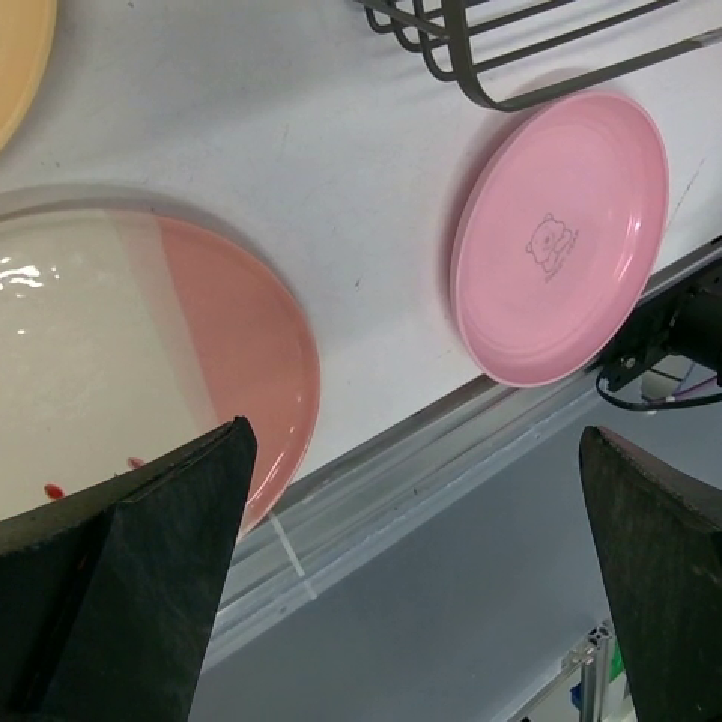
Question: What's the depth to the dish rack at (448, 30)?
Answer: about 183 millimeters

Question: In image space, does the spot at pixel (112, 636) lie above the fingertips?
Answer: no

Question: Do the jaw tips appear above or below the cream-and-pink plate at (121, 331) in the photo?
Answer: below

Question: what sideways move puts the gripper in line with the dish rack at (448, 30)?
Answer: 8 millimeters to the right

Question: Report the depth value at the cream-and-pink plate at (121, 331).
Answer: about 261 millimeters

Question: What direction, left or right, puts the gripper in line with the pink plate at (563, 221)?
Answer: right

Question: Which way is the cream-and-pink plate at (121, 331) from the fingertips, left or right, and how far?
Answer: 137 millimeters to the left

